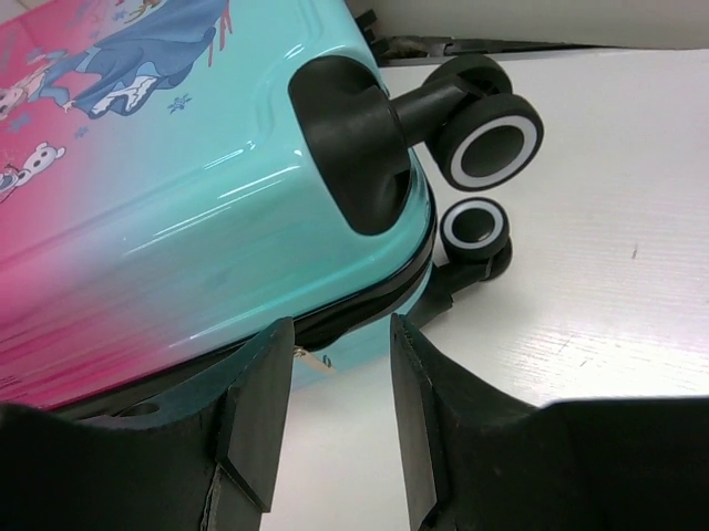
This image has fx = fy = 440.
In this image, the depth of the spot at pixel (387, 430) is roughly 347 millimeters.
When the spot at pixel (304, 194) and the spot at pixel (456, 366) are compared by camera distance, the farther is the spot at pixel (304, 194).
Seen from the camera, the spot at pixel (207, 250) lies at a depth of 207 millimeters.
From where the picture was taken, the spot at pixel (320, 472) is about 352 millimeters away.
The estimated distance from the spot at pixel (387, 430) to the spot at pixel (456, 366) is 271 millimeters.
Between the spot at pixel (494, 392) and the spot at pixel (661, 116), the nearer to the camera turns out to be the spot at pixel (494, 392).
As the crow flies, the spot at pixel (207, 250) to the spot at pixel (494, 392) is 161 millimeters.
The distance separating the spot at pixel (304, 194) and the spot at pixel (320, 472) is roughly 252 millimeters.
